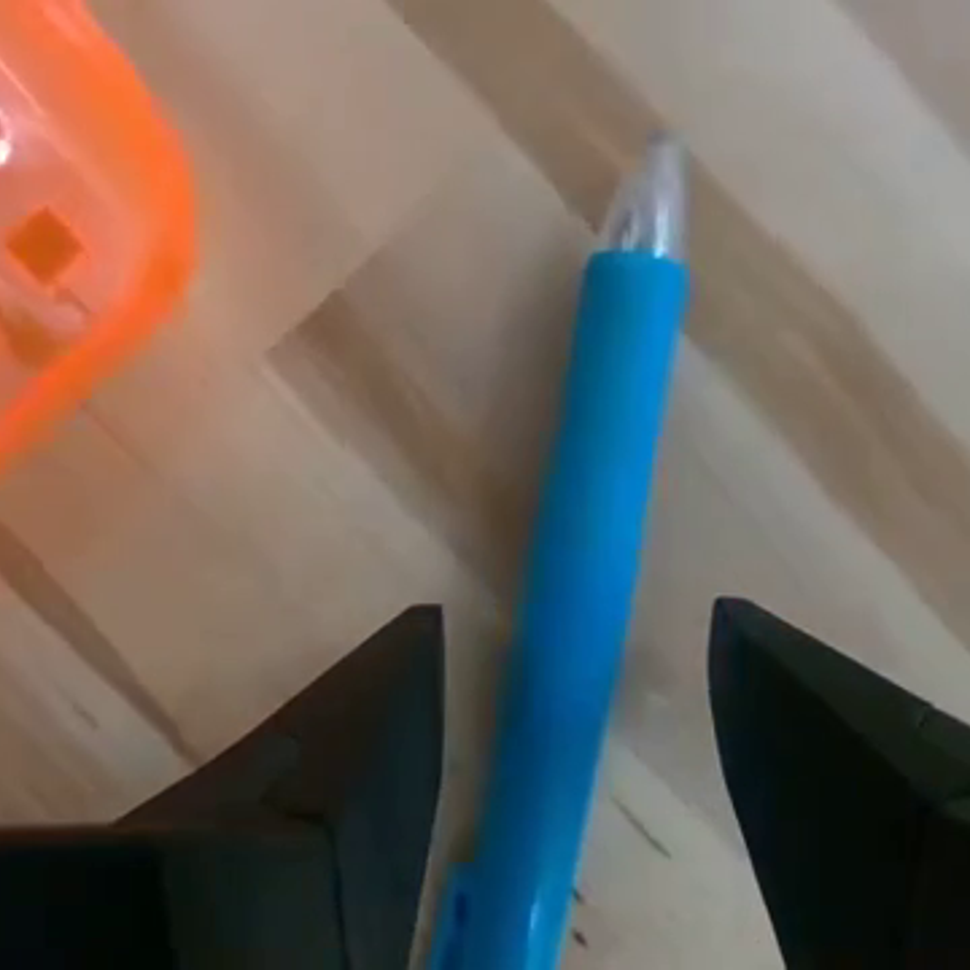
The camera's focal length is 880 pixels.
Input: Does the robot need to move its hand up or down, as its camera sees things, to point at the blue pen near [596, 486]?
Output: Up.
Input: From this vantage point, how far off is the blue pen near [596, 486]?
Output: Roughly 4.1 inches.
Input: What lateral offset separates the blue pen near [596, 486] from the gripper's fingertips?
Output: Right by 0.1 inches.
